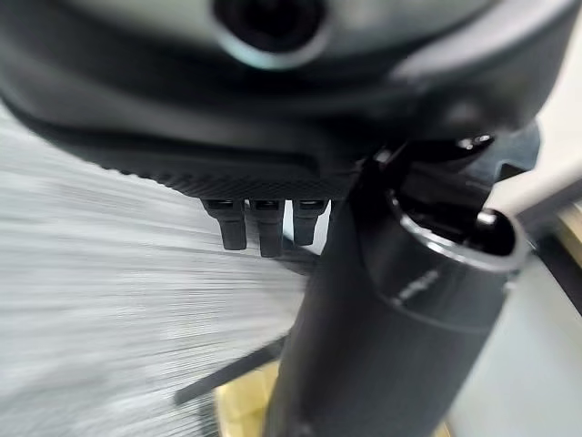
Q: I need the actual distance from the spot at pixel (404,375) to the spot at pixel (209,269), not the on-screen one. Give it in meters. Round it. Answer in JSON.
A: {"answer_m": 0.69}
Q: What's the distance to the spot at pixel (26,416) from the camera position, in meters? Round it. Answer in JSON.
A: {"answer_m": 0.37}
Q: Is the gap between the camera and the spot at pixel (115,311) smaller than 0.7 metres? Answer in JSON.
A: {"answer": true}
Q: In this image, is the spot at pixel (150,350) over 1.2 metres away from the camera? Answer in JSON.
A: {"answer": false}
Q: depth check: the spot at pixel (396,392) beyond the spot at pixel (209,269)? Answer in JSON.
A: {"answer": false}
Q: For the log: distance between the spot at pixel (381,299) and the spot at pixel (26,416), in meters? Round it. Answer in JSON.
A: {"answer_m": 0.56}
